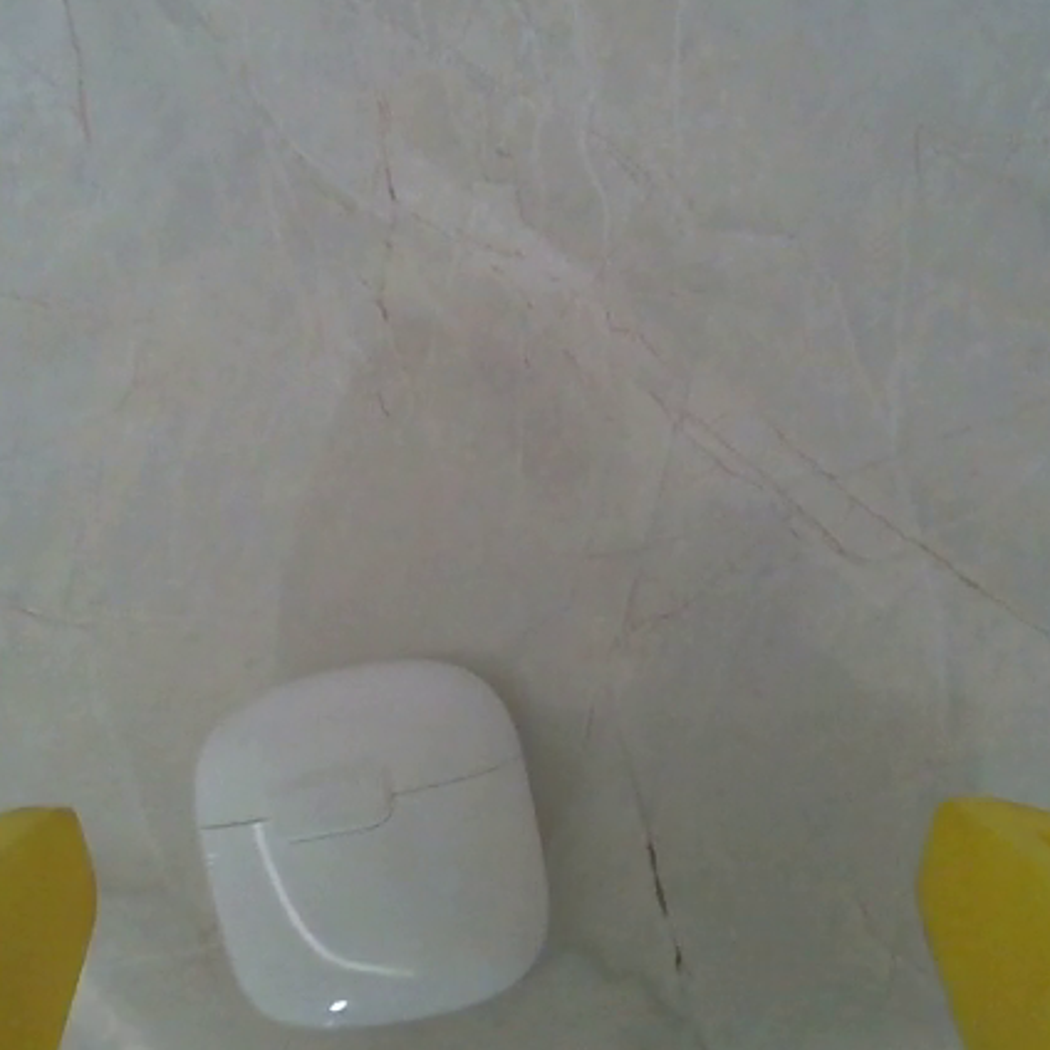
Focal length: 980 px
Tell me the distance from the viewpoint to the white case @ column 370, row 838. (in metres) 0.124 m
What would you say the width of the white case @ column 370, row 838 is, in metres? 0.045 m
